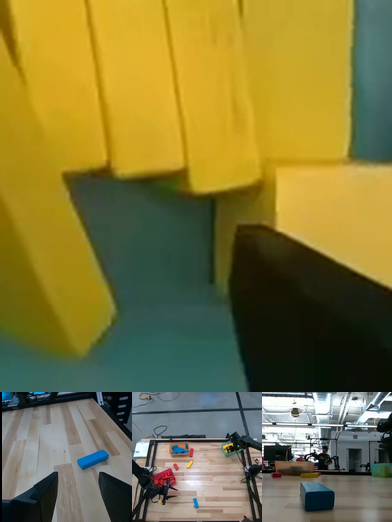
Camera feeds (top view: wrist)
* **the surface at [151, 14] compared to the surface at [184, 377], nearer:** The surface at [151, 14].
* **Euclidean distance the surface at [184, 377] to the surface at [215, 233]:** 33 mm.
* **measured depth of the surface at [210, 47]:** 166 mm.
* **the surface at [21, 259] camera range:** 143 mm.
